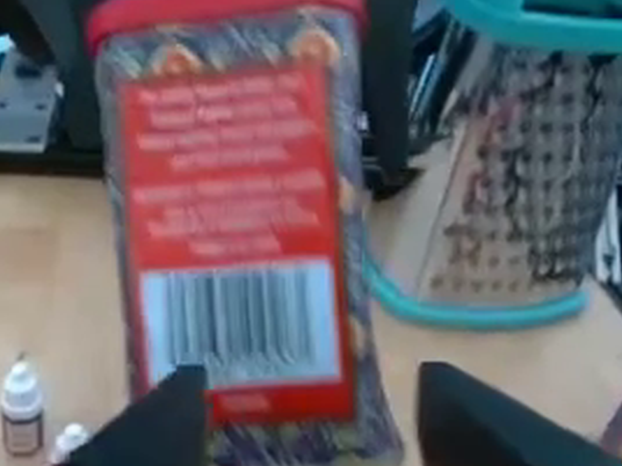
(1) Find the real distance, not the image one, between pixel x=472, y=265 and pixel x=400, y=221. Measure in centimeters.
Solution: Roughly 5.3 cm.
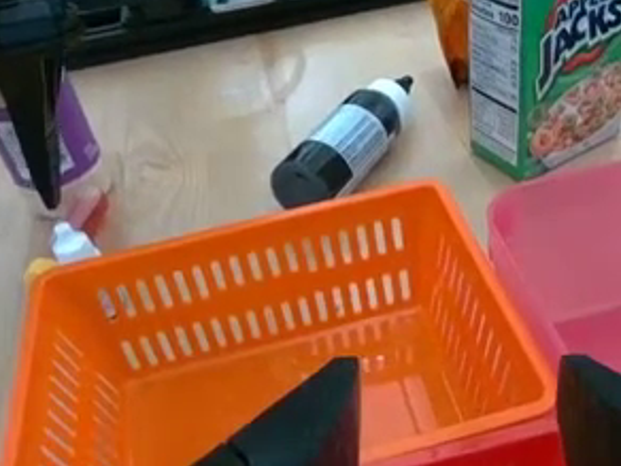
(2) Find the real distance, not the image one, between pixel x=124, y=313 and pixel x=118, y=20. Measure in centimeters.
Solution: Roughly 33.8 cm.
